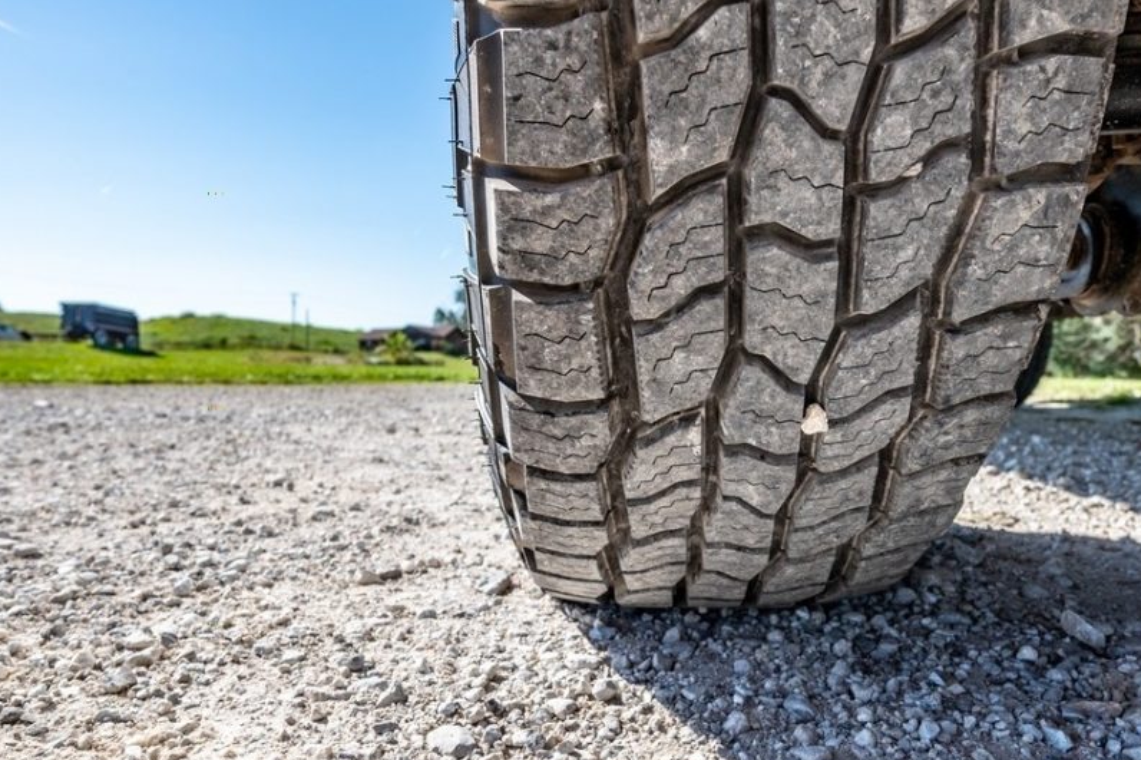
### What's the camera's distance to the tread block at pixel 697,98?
28.0 cm

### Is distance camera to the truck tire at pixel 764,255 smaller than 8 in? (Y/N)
N

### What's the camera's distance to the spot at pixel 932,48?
28.2 cm

